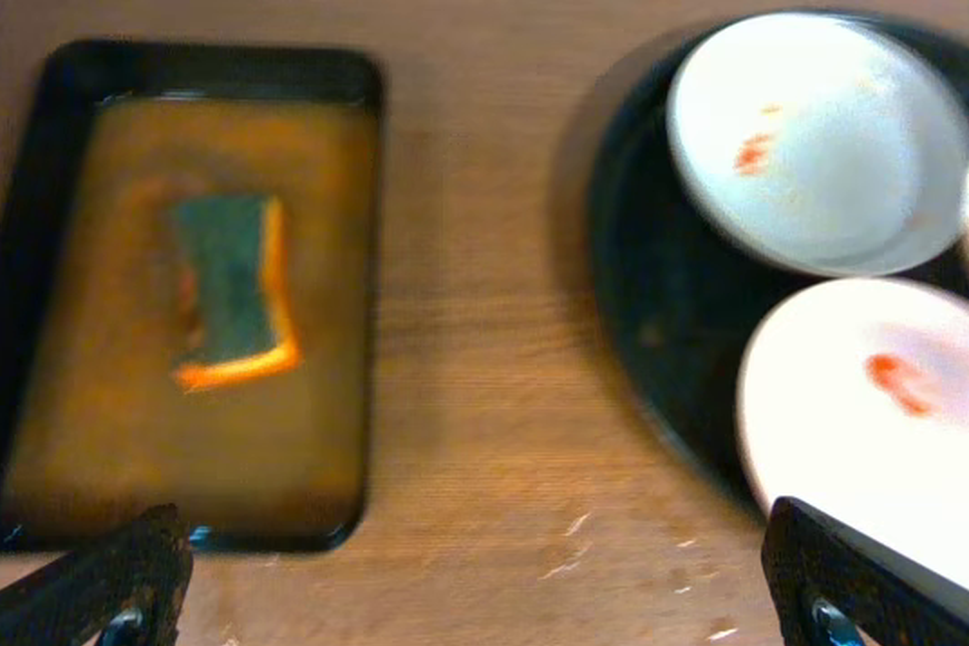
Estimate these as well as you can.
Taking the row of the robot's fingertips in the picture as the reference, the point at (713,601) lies below it.
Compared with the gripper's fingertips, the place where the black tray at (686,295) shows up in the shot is higher.
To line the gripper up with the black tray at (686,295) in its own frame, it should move 11.8 centimetres right and 6.0 centimetres down.
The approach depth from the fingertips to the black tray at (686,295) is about 24.0 centimetres.
